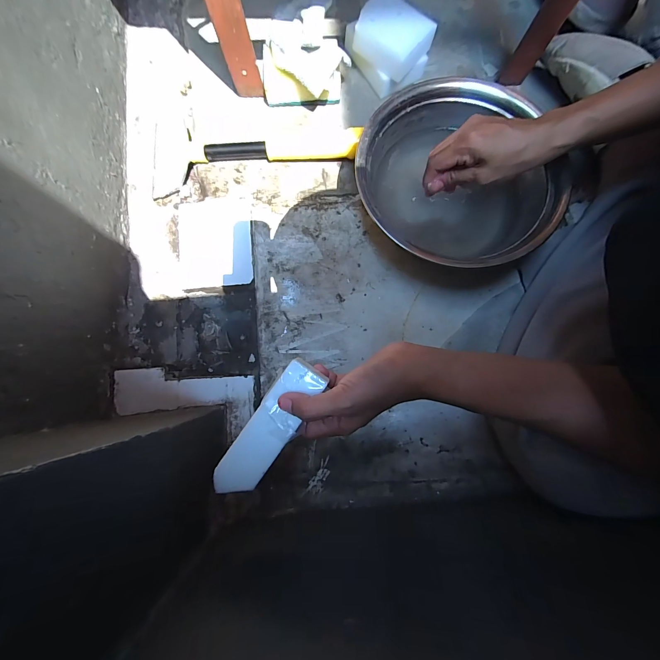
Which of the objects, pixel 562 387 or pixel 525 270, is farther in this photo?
pixel 525 270

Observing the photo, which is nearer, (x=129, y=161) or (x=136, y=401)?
(x=136, y=401)

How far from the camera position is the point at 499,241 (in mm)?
379

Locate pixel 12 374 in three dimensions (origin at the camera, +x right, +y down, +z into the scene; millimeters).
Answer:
(-266, 37, 263)

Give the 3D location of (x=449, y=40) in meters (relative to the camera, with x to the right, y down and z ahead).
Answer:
(0.175, -0.426, 0.463)

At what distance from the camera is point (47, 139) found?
320 mm

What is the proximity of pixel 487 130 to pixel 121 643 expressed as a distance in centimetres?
48.8

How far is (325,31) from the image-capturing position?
460 mm

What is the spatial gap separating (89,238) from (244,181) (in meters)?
0.20

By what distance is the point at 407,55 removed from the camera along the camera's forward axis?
0.39m

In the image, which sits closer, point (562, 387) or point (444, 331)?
point (562, 387)

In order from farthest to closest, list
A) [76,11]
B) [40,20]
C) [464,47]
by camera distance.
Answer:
1. [464,47]
2. [76,11]
3. [40,20]

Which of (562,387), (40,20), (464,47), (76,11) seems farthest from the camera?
(464,47)

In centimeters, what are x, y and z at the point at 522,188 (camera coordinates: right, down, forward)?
(22.3, -16.4, 36.5)

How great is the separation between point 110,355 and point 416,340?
0.37 metres

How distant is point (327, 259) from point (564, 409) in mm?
290

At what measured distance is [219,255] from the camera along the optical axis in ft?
1.33

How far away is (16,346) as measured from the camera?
0.881 feet

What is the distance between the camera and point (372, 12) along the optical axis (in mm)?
396

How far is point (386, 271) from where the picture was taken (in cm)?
40.5

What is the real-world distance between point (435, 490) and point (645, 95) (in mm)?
431

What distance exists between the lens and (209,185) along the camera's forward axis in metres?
0.43

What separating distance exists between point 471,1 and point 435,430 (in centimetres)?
62.6
